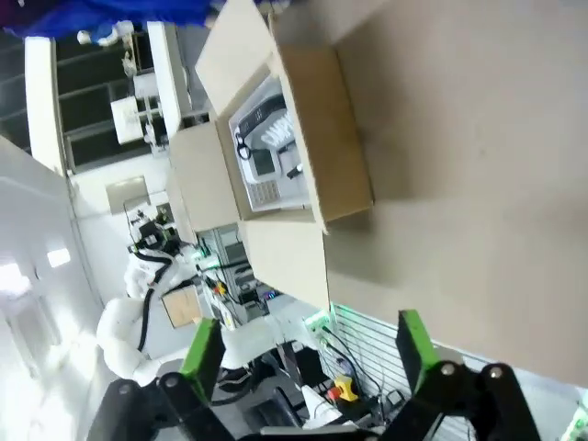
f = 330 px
(1) Looking at this photo, would you say pixel (539, 171) is nearer to the camera than pixel (570, 163)?
(A) No (B) Yes
Solution: (A) No
(2) Looking at this photo, would you say pixel (522, 405) is nearer to the camera than pixel (405, 72)?
(A) No (B) Yes
Solution: (B) Yes
(3) Looking at this photo, would you say pixel (523, 118) is nearer to the camera than pixel (486, 195)?
(A) No (B) Yes
Solution: (B) Yes
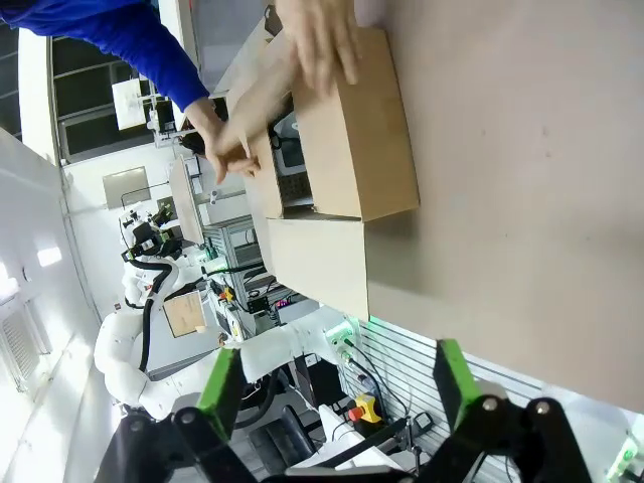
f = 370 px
(4) Looking at this photo, would you say pixel (535, 159) is nearer to the camera than pixel (431, 14)?
(A) Yes (B) No
Solution: (A) Yes
(5) Looking at this photo, would you say pixel (444, 92) is nearer to the camera than pixel (564, 191)?
(A) Yes (B) No
Solution: (B) No
(6) Looking at this photo, would you say the box near (353, 132) is nearer to the camera than pixel (472, 107)?
(A) No (B) Yes
Solution: (A) No
